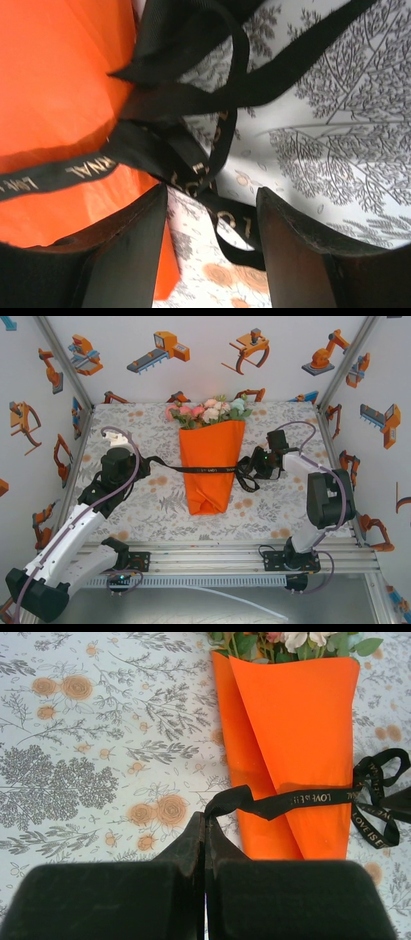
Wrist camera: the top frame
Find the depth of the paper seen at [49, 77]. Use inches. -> 6.2 in.
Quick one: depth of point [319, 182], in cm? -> 15.2 cm.
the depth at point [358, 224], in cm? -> 15.3 cm.
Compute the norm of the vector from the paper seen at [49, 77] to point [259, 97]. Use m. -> 0.115 m.
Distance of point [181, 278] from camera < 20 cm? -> Nope.
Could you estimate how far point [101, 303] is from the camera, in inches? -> 2.7 in.
